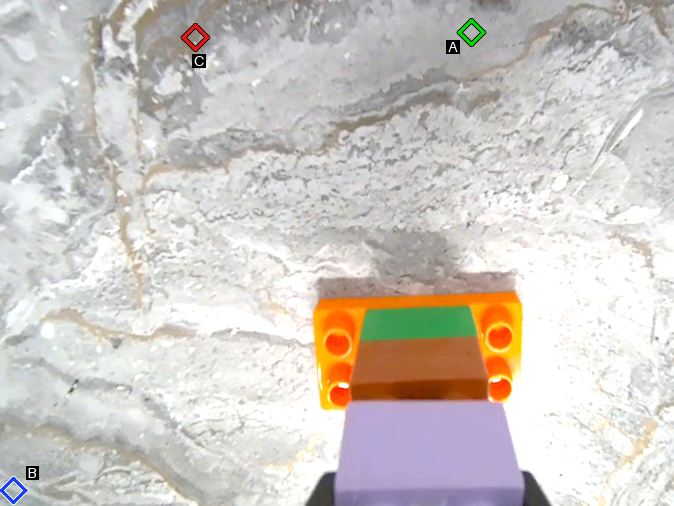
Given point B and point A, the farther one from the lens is point B.
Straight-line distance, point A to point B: 20.6 cm.
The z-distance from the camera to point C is 14.2 cm.
